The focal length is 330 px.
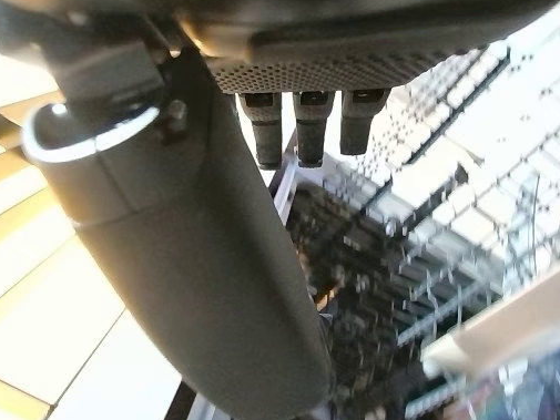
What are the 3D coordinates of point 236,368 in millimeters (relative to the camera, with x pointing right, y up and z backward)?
(-10, -36, -76)

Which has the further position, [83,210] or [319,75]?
[319,75]

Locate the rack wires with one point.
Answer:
(445, 217)

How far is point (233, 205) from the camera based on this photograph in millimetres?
60

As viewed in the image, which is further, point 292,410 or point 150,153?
point 292,410

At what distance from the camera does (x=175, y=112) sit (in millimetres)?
50

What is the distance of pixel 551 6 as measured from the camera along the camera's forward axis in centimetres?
5.1

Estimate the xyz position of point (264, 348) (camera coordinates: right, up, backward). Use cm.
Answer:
(-0.4, -3.2, -7.6)

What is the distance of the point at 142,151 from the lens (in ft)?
0.16

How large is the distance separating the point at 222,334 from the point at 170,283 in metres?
0.02

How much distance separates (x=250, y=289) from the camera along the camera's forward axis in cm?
6.7

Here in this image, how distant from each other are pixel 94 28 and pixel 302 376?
8.4 cm

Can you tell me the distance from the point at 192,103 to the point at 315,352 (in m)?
0.07

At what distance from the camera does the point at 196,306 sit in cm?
6.4

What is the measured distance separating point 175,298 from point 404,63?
0.06 m

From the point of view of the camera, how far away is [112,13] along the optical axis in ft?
0.15

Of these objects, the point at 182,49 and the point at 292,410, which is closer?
the point at 182,49

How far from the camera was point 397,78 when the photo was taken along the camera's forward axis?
0.264ft
